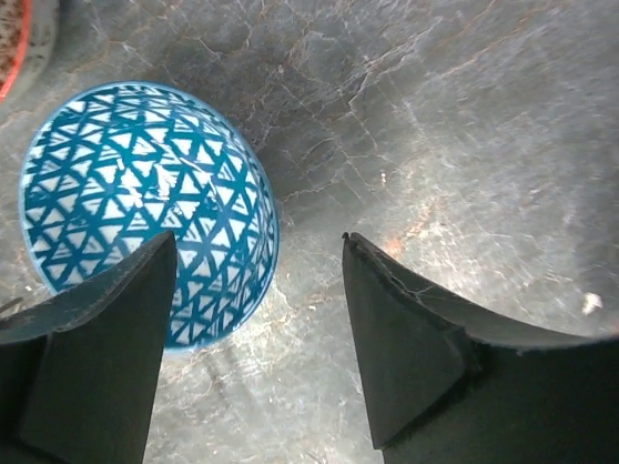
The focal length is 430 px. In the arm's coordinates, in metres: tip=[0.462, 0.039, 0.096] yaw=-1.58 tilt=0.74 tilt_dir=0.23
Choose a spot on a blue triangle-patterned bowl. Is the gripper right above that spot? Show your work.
Blue triangle-patterned bowl: at (149, 208)
Where the gripper would land: (271, 232)
Offset right in the picture ≈ -0.065 m
Offset up in the picture ≈ 0.001 m
Picture right, in the arm's axes = (cos(yaw), sin(yaw)) = (cos(-1.58), sin(-1.58)) = (-0.009, -1.000)
Picture up, in the arm's axes = (-sin(yaw), cos(yaw)) = (1.000, -0.009)
Move = offset right × picture right + offset up × picture up = -0.065 × (-0.009, -1.000) + 0.001 × (1.000, -0.009) = (0.002, 0.065) m
Target = tip + move = (0.462, 0.039) + (0.002, 0.065) = (0.464, 0.104) m
Length of the move = √(0.002² + 0.065²) = 0.065 m
Lined up (within 0.02 m)? 0.065 ≥ 0.02, so no
